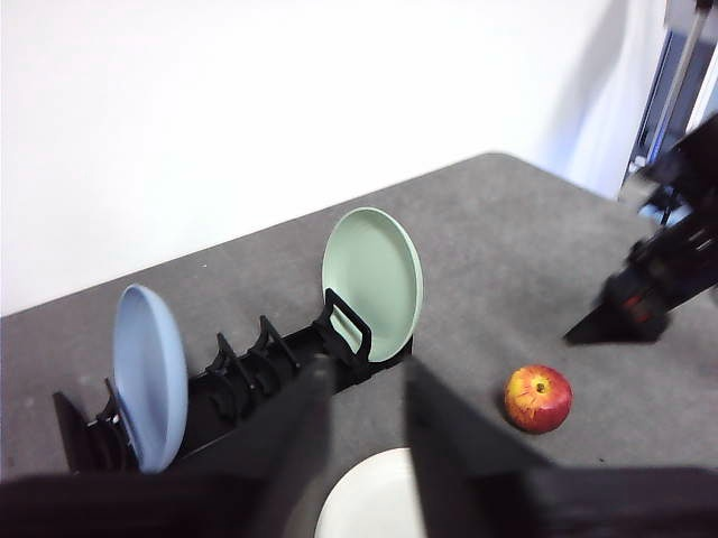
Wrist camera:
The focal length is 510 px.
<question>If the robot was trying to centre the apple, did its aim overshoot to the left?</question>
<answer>yes</answer>
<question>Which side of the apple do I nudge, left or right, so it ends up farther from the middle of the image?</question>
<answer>left</answer>
